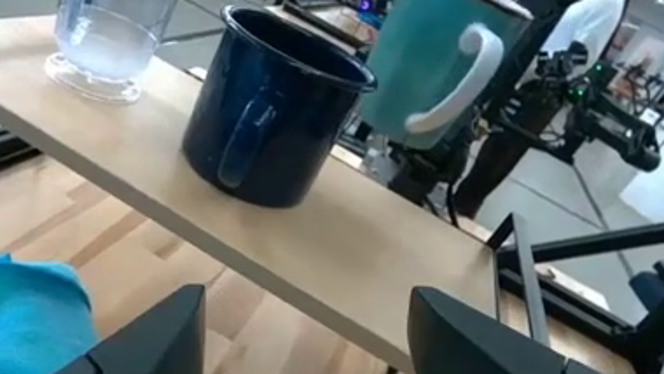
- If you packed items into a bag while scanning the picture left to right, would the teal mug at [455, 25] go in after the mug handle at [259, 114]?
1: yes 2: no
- 1
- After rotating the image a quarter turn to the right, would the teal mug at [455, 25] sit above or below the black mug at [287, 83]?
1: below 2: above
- 1
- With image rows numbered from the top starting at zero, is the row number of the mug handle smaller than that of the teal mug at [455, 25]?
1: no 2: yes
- 1
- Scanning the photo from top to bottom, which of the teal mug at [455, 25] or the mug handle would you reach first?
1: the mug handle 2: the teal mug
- 2
